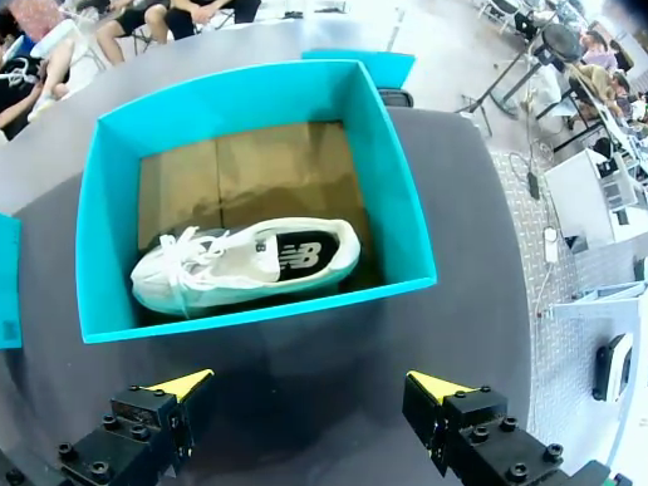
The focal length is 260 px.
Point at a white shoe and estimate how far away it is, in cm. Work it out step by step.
Pixel: (248, 260)
Edge pixels: (238, 229), (253, 300)
Span in pixels = √((253 - 238)² + (300 - 229)²) = 73 px
Actual span ≈ 7.6 cm
Distance = focal length × actual span / span in pixels = 260 × 7.6 / 73 = 27.1 cm
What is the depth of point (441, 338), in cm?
37.0
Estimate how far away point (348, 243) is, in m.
0.254
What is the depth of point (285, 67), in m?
0.254
